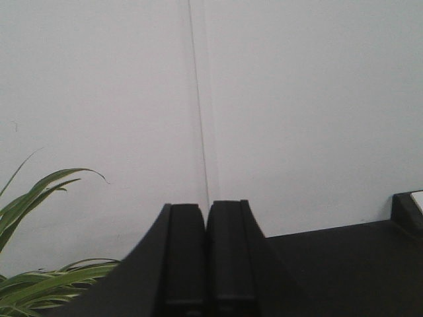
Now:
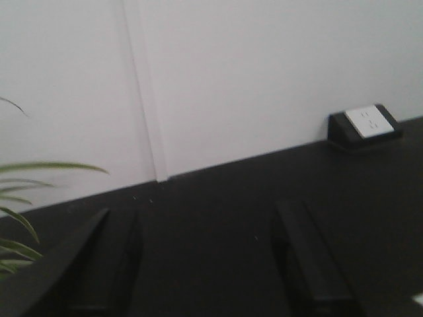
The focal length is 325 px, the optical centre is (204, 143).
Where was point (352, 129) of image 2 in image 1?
[419, 213]
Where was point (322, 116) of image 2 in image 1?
[386, 196]
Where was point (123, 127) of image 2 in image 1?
[188, 196]
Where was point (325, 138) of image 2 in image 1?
[388, 218]
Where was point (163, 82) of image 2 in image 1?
[229, 157]
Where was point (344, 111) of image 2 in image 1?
[409, 194]
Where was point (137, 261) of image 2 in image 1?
on the gripper
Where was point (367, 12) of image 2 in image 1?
out of view
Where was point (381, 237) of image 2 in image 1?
out of view
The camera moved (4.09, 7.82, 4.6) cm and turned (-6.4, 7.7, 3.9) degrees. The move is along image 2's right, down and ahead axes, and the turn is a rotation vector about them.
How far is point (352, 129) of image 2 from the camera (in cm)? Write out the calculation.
Same point in image 1: (419, 213)
Lens distortion: small
With the camera's turn undone = (419, 213) rotated by (6.4, -7.7, -3.9) degrees = (361, 160)
Shift in y = 160 - 129 = 31 px
Pixels from centre = 160 - 143 = 17 px
Depth = (focal length * move down - pixels from centre * move ahead) / shift = (325 * 7.82 - 17 * 4.6) / 31 = (2541.5 - 78.2) / 31 = 2463.3 / 31 = 79.5 cm
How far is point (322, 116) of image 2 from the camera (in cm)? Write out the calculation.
Same point in image 1: (386, 196)
Lens distortion: small
With the camera's turn undone = (386, 196) rotated by (6.4, -7.7, -3.9) degrees = (333, 147)
Shift in y = 147 - 116 = 31 px
Pixels from centre = 147 - 143 = 4 px
Depth = (focal length * move down - pixels from centre * move ahead) / shift = (325 * 7.82 - 4 * 4.6) / 31 = (2541.5 - 18.4) / 31 = 2523.1 / 31 = 81.4 cm
